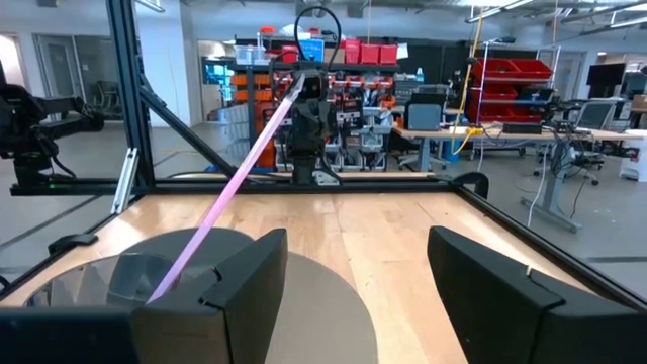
Input: How far apart are the jaw tips and the pink straw (cm)?
Output: 17.1 cm
